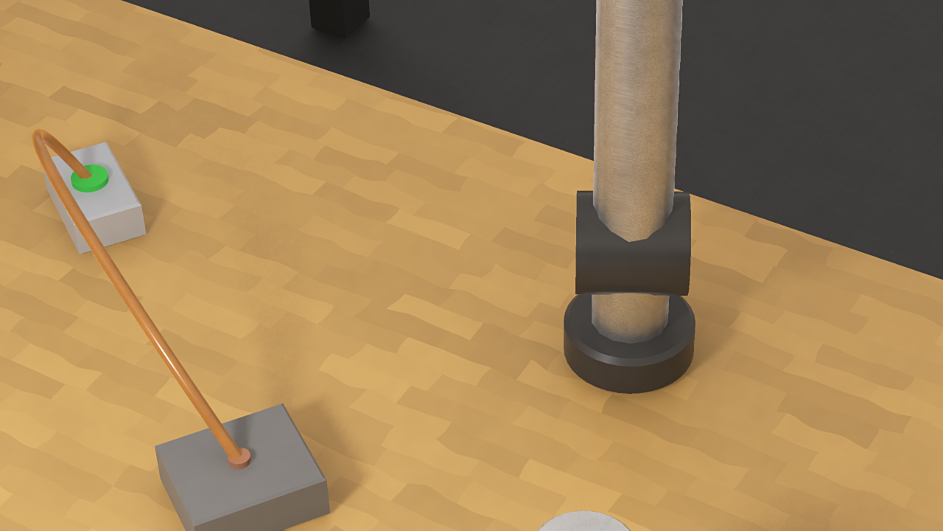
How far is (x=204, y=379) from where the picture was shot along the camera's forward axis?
5.034ft

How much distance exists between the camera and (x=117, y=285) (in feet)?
4.648

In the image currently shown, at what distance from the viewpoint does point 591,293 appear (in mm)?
1477

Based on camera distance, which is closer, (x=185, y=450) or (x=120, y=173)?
(x=185, y=450)

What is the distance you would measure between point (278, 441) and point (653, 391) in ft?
0.917

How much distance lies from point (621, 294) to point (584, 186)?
23.9 cm

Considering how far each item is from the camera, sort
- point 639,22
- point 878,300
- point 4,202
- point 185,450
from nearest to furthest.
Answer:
point 639,22 < point 185,450 < point 878,300 < point 4,202

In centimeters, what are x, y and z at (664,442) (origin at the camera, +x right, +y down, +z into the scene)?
(13.7, 12.6, 147.3)

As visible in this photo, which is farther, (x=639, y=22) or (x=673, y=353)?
(x=673, y=353)

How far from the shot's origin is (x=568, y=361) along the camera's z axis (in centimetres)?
152.9

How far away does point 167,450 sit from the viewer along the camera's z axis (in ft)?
4.684

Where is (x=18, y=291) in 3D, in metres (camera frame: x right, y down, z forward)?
(-0.352, 0.020, 1.614)

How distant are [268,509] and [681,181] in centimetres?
160.5

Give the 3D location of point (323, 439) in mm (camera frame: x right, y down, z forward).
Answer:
(-106, 124, 1484)

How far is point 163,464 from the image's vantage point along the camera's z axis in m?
1.423

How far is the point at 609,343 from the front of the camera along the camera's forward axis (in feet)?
4.927

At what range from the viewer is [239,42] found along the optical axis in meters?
1.866

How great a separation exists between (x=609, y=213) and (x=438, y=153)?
1.084ft

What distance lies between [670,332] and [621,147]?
176mm

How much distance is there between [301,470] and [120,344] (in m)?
0.229

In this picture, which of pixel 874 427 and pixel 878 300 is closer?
pixel 874 427

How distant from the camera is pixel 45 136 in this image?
158.7 cm

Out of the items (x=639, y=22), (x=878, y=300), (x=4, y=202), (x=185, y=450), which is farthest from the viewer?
(x=4, y=202)
